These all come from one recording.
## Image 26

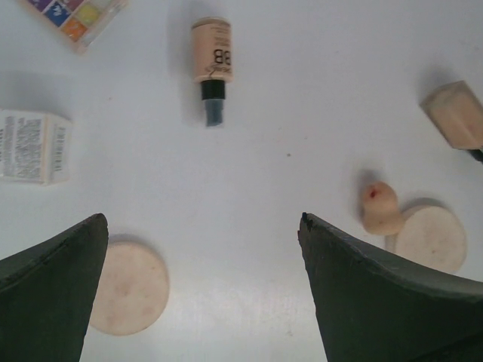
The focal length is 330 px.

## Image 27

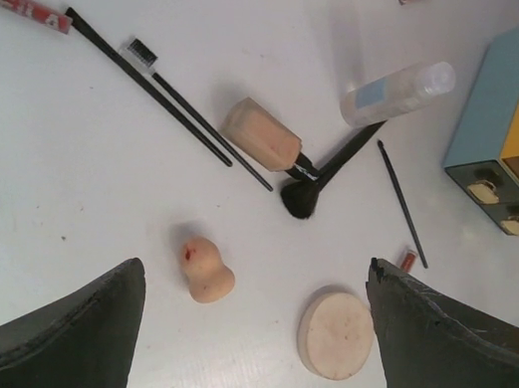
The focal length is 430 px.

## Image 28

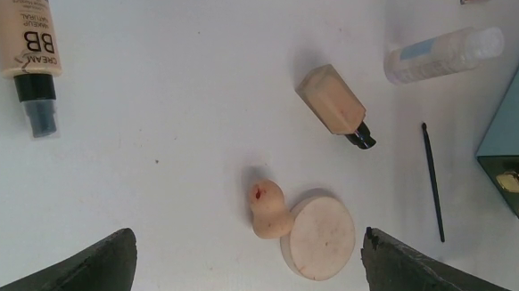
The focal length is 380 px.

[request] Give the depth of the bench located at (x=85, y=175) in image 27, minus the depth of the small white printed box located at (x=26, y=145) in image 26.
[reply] 77 millimetres.
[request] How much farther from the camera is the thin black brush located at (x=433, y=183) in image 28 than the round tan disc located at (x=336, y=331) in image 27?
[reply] 71 millimetres.
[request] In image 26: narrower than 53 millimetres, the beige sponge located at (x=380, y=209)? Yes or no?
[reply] Yes.
